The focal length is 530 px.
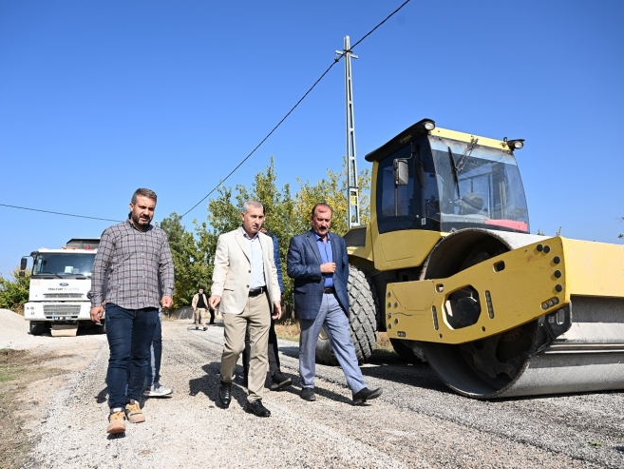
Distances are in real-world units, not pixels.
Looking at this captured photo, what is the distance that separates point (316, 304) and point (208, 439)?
65.4 inches

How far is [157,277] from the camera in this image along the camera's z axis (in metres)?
4.36

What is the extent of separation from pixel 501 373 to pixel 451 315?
746mm

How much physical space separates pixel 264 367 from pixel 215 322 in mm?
22650

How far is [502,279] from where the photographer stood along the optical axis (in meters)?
4.47

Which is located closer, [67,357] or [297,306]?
[297,306]

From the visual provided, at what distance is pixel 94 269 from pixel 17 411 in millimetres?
1707

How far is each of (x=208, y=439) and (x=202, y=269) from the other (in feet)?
84.2

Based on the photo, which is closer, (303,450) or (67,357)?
(303,450)

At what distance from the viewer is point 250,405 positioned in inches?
169

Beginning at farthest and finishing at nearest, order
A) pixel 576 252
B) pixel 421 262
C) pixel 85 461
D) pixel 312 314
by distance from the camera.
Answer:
pixel 421 262, pixel 312 314, pixel 576 252, pixel 85 461

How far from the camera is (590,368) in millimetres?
4564

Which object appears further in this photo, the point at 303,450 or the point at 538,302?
the point at 538,302

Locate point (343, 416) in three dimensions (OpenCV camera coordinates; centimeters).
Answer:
(24, 142, 415)

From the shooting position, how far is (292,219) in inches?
929

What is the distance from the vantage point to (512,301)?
4380 mm

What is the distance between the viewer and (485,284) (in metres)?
4.65

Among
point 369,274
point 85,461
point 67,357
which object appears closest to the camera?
point 85,461

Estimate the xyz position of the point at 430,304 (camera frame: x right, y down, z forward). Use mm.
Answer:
(1159, 688, 5206)

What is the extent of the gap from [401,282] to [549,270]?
212 centimetres

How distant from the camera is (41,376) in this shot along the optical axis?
6.87 m

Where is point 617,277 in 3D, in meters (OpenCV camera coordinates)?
(2.46, 0.34, 4.34)

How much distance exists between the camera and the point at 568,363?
14.6ft
